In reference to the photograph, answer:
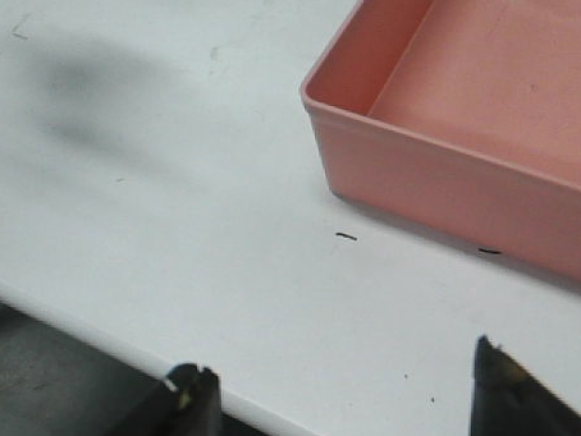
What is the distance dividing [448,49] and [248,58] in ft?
0.55

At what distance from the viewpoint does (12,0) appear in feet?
2.03

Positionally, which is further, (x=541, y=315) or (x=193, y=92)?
(x=193, y=92)

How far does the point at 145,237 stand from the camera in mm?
456

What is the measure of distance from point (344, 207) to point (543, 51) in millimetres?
219

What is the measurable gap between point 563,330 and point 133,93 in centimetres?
37.7

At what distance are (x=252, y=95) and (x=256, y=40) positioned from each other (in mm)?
65

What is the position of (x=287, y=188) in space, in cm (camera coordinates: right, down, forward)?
(-0.2, -2.2, 46.7)

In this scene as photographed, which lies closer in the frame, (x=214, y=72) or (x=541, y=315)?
(x=541, y=315)

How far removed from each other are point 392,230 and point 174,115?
0.20m

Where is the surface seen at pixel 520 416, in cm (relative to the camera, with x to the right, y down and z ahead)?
(3.2, 2.8, 8.6)

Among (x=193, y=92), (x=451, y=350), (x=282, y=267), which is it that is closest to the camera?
(x=451, y=350)

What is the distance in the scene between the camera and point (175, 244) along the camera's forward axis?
45.0 cm

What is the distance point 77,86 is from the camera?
0.55 meters

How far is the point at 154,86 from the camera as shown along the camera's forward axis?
0.54 meters

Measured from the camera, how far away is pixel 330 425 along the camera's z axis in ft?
1.21

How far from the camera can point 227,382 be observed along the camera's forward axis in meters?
0.39

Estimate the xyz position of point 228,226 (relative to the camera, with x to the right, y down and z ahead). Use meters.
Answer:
(-0.044, 0.006, 0.454)

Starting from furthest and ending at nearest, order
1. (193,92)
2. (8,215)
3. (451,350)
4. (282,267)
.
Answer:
1. (193,92)
2. (8,215)
3. (282,267)
4. (451,350)

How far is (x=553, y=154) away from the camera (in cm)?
45.4

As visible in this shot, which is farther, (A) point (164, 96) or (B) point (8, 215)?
(A) point (164, 96)

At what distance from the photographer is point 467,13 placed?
1.782 ft

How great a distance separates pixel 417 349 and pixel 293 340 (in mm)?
78
